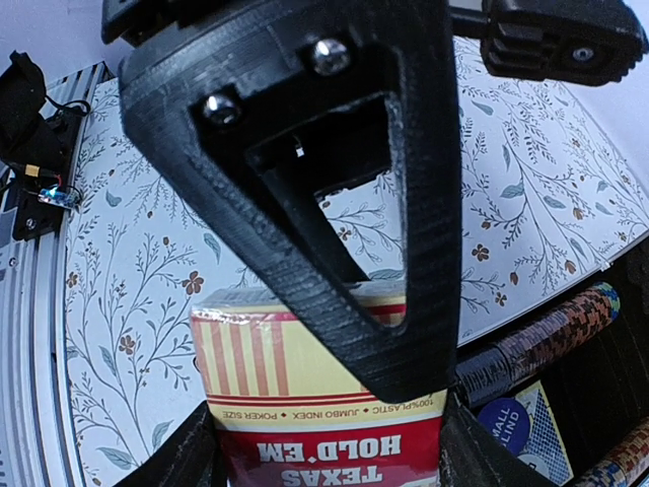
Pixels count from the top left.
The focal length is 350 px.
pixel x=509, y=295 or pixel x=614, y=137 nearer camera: pixel x=509, y=295
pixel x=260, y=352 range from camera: 79 mm
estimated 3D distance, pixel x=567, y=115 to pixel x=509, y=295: 325 mm
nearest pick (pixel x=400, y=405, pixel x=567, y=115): pixel x=400, y=405
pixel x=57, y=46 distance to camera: 364 mm
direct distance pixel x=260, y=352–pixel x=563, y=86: 602 mm
